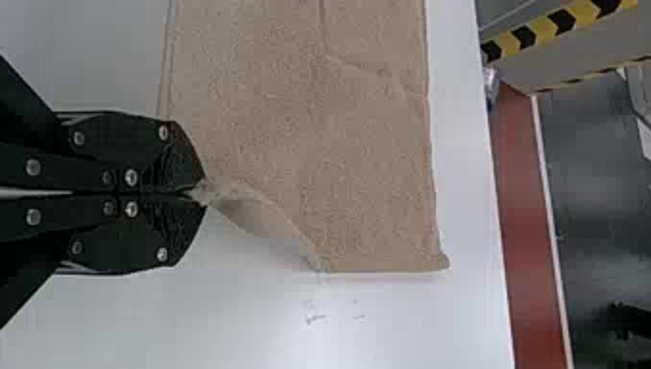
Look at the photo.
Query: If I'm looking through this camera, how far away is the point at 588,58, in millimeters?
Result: 2329mm.
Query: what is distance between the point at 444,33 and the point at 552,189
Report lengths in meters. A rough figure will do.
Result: 2.80m.
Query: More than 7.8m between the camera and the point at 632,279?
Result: Nope.
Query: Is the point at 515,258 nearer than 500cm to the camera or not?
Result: Yep.
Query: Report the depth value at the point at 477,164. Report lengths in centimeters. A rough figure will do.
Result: 53cm.
